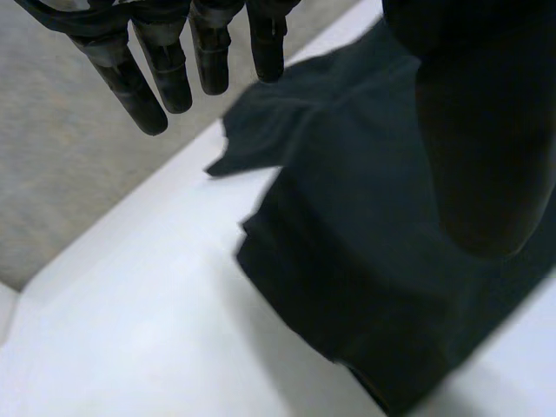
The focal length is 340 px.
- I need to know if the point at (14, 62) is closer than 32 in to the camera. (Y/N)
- Y
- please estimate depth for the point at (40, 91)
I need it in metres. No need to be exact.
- That's 0.55 m.
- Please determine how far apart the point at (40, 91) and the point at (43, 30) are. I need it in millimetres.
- The distance is about 92 mm.
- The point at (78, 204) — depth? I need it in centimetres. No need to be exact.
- Roughly 65 cm.
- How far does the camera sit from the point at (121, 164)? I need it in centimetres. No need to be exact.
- Looks like 66 cm.
